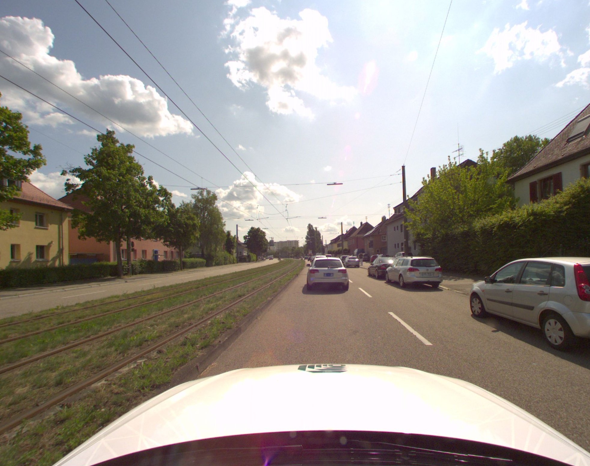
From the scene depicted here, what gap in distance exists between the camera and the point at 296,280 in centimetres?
1799

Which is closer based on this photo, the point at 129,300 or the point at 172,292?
the point at 129,300

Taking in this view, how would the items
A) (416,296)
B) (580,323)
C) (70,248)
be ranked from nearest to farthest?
(580,323) → (416,296) → (70,248)

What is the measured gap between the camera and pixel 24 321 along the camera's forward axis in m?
7.19

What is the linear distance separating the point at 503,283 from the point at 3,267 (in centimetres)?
3235

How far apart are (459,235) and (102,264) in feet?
101

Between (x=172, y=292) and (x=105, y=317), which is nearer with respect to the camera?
(x=105, y=317)

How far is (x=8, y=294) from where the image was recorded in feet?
55.6

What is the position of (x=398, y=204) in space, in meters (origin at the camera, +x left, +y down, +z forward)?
(-16.48, -4.34, 45.30)

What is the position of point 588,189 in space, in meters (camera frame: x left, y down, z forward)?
(-13.08, -1.92, 12.11)

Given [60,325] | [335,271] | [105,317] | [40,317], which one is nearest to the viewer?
[60,325]

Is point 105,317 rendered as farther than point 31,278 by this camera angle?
No

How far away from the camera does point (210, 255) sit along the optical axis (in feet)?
195

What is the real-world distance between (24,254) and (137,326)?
89.6 feet

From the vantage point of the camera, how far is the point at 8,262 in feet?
80.4

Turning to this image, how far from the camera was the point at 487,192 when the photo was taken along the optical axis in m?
21.2

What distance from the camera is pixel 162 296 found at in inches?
442

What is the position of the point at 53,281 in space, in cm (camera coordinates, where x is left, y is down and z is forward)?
(1826, 373, 2355)

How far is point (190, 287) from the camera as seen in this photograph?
46.8ft

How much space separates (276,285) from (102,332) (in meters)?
8.44

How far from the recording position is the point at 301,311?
7859 millimetres

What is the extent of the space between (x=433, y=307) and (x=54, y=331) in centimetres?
883

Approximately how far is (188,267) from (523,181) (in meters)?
44.6
